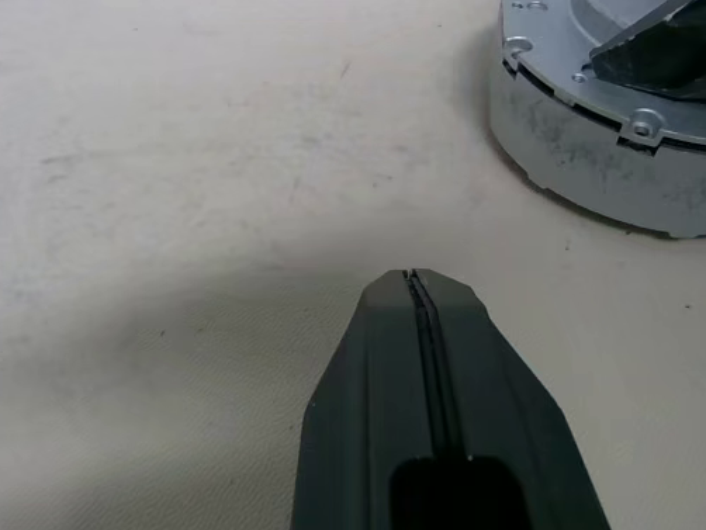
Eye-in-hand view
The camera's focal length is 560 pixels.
1. Is the motor housing at pixel (643, 169) farther from the camera than point (514, 166)? Answer in JSON.
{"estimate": false}
2. distance the motor housing at pixel (643, 169) and point (179, 328)
Measure in centimeters. Answer in JSON.
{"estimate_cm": 10.1}
3. What's the camera's distance to point (179, 328)? Measure in centimeters. Answer in JSON.
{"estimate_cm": 11.6}
4. Please tell me whether point (120, 45) or point (598, 179) is farther from the camera. Answer in JSON.
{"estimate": "point (120, 45)"}
5. Which is farther out, point (89, 48) or point (222, 501)? Answer in JSON.
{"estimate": "point (89, 48)"}
6. What's the camera depth reading for point (394, 58)? Measure in centimeters. Answer in JSON.
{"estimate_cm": 17.3}
